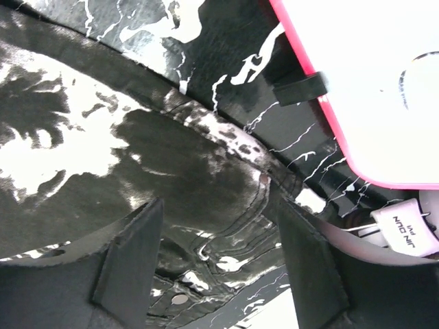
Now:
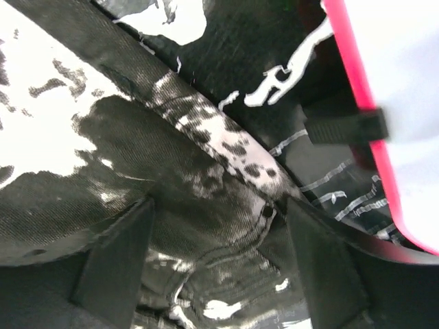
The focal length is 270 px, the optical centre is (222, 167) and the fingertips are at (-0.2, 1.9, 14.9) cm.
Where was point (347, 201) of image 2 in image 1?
[317, 158]
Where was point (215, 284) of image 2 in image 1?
[229, 246]
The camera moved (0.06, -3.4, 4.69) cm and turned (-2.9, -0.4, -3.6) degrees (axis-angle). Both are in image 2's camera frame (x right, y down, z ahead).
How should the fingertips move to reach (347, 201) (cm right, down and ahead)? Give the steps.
Match in image 1: (317, 158)
Lens distortion: small
With the camera's turn undone = (317, 158) rotated by (2.9, 0.4, 3.6) degrees = (320, 150)
Shift in y = 150 - 201 = -51 px
Pixels from centre = 150 - 167 = -17 px
Depth = (focal length · move down - pixels from centre · move ahead) / shift = (270 · (-3.4) - (-17) · 4.69) / (-51) = (-918 - (-79.73)) / (-51) = -838.27 / (-51) = 16.4 cm
Right of the camera = (x - centre x) · depth / focal length = (347 - 222) · 16.4 / 270 = 7.6 cm
Down from the camera = (y - centre y) · depth / focal length = (201 - 167) · 16.4 / 270 = 2.1 cm
Offset = (right, down, depth) - fingertips = (7.6, 2.1, 16.4) - (-0.2, 1.9, 14.9) = (7.8, 0.2, 1.5) cm
Would closing now pinch that exact spot? no
